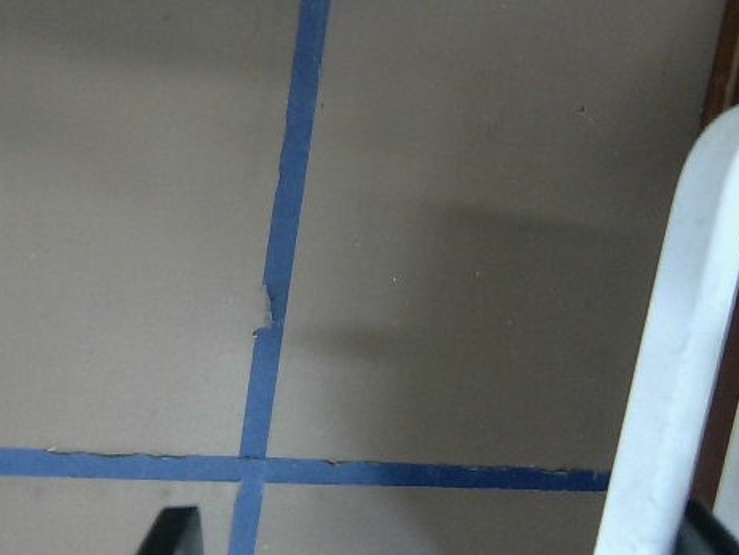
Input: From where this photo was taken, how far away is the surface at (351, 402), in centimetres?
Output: 28.8 centimetres
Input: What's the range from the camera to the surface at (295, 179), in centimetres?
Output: 26.3 centimetres
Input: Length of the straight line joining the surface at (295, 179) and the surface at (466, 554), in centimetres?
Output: 17.5 centimetres
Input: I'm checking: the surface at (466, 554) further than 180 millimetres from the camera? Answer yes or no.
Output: yes
